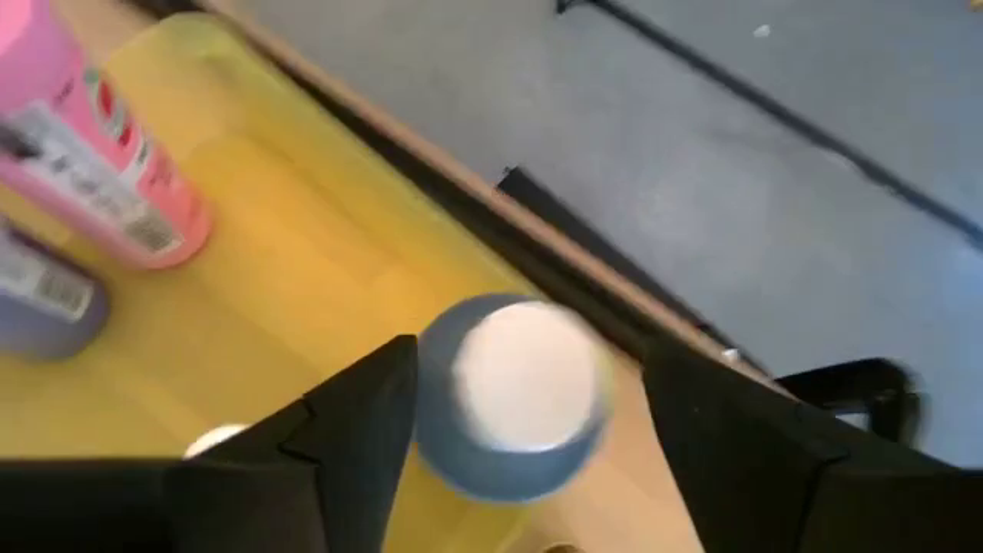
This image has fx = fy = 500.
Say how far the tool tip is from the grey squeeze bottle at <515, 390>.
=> 0.013 m
